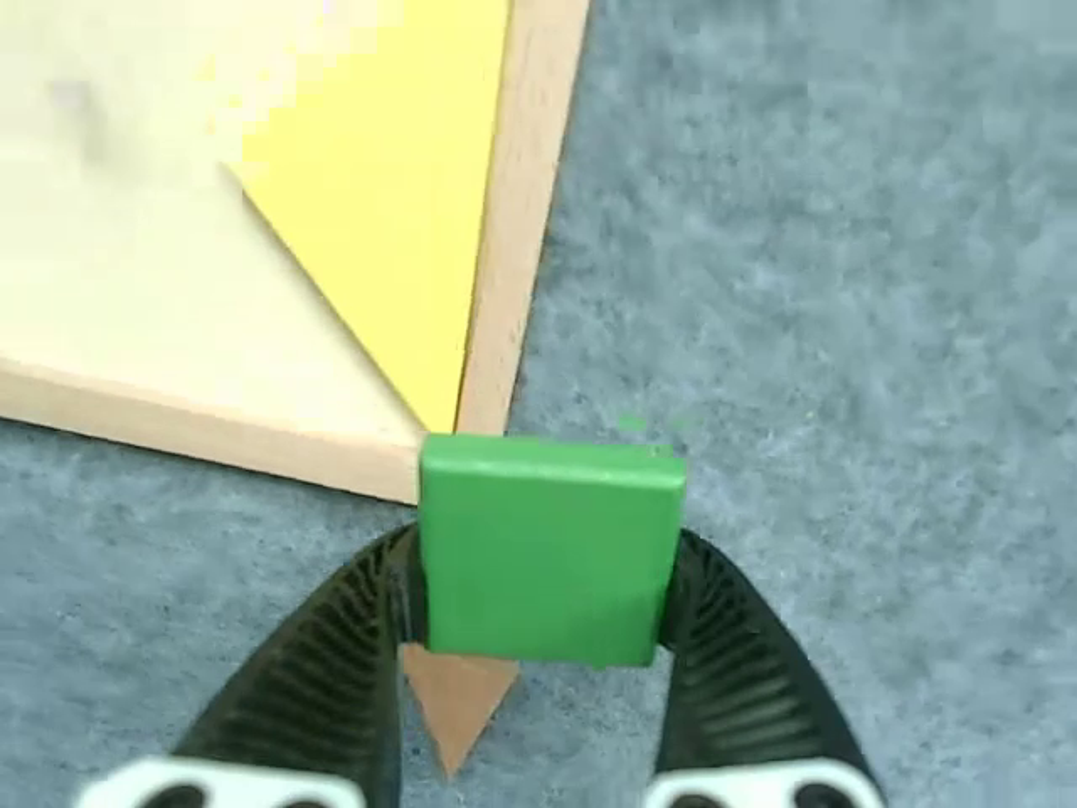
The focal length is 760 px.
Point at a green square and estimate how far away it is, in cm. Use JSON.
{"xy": [547, 546], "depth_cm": 10.9}
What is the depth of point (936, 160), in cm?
14.9
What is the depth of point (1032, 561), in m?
0.168
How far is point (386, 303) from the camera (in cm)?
14.8
